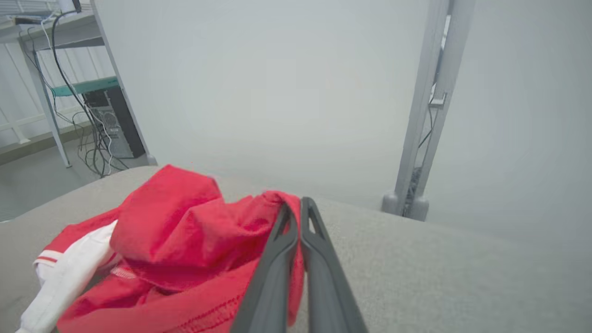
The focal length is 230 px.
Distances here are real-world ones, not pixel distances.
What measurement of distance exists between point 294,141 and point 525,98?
50.8cm

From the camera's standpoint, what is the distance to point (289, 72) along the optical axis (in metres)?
0.573

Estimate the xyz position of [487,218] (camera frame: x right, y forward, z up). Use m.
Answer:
(0.471, 0.548, -0.080)

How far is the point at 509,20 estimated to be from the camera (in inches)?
14.62

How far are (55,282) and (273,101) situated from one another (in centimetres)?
56.0

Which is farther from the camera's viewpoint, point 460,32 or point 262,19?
point 262,19

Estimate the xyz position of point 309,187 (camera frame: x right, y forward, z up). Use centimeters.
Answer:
(4.2, 72.0, -0.5)

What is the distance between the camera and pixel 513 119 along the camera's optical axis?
434 millimetres

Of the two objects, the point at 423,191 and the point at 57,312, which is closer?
the point at 57,312

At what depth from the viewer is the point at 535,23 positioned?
35.7cm

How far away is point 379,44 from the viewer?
469 millimetres

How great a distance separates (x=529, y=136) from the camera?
0.435m

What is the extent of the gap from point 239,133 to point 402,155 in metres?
0.482

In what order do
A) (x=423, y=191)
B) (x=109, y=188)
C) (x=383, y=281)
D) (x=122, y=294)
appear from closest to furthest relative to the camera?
(x=122, y=294)
(x=383, y=281)
(x=109, y=188)
(x=423, y=191)

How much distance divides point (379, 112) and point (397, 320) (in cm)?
45.5

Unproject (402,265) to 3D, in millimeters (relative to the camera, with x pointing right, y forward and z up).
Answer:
(121, 258, -91)

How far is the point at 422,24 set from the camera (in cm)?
42.4

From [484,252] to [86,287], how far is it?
1.455ft

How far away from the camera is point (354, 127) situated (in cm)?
57.4

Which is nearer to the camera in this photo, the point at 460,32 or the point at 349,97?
the point at 460,32

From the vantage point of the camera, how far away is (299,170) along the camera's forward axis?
2.314 feet

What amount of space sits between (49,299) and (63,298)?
0.55 inches

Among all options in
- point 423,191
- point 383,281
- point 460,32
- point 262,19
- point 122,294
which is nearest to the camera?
point 122,294
